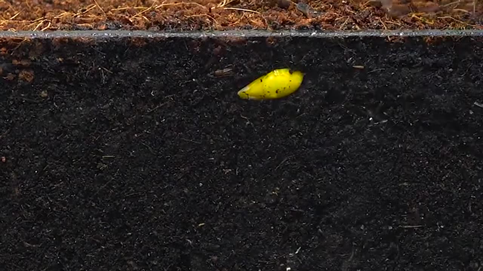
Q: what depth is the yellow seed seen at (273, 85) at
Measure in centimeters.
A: 16.6 cm
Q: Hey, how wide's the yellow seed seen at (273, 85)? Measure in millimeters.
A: 5 mm
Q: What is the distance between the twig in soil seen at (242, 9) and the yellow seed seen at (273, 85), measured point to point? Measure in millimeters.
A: 15 mm
